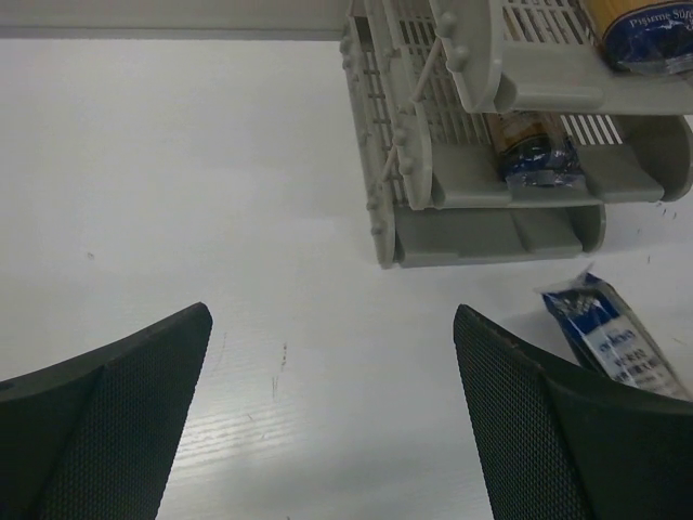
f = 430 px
The camera's distance to point <408, 36> comes out to 35 centimeters.
A string stretched from point <619, 158> to point <378, 352> would measure 28 centimeters.
Along the camera's viewing axis, point <378, 352> is 39 centimeters out.
The photo places point <287, 505> at a depth of 33 centimeters.
Point <500, 126> has a depth from the camera of 35 centimeters.
When point <266, 436> and point <606, 128> are compared by distance to the camera, the closer is point <266, 436>.
